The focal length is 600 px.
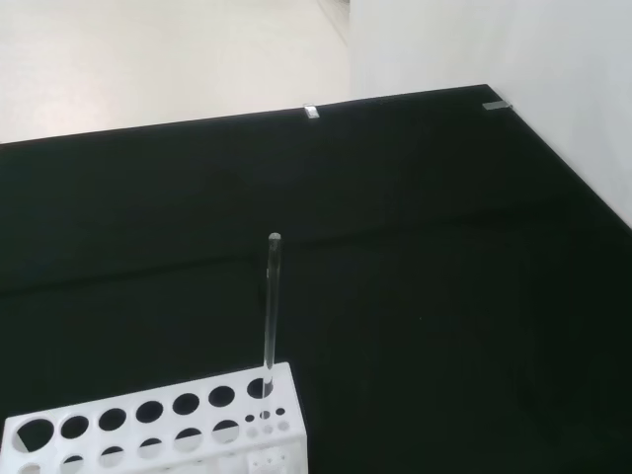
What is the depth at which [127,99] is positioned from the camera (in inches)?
99.59

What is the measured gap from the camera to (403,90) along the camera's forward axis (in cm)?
144.5

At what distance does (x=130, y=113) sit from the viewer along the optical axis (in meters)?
2.446

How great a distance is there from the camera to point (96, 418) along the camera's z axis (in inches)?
18.91

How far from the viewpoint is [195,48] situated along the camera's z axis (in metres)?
2.914

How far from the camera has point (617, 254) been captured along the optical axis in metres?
0.755

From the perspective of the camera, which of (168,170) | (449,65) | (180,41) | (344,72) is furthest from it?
(180,41)

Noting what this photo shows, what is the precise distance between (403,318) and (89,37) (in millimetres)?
2824

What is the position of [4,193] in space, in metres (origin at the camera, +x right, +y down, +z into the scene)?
(-0.435, -0.062, 0.844)

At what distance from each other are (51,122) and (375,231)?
199.4 cm

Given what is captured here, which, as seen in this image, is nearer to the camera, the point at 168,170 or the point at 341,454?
the point at 341,454

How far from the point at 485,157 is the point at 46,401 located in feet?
2.209

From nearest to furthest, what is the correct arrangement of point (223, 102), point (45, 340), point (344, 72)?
1. point (45, 340)
2. point (223, 102)
3. point (344, 72)

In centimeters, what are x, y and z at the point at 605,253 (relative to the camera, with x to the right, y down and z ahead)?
(35.6, 2.0, 75.6)

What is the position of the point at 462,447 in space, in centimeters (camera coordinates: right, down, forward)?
(13.1, 19.2, 55.5)

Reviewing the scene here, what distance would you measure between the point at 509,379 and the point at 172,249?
422 mm

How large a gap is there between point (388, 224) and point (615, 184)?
0.321 m

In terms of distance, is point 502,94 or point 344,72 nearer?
point 502,94

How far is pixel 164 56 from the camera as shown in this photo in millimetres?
2834

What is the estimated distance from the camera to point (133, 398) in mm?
494

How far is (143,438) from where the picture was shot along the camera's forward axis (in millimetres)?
466

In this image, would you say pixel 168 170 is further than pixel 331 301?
Yes

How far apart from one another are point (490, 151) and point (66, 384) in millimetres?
669
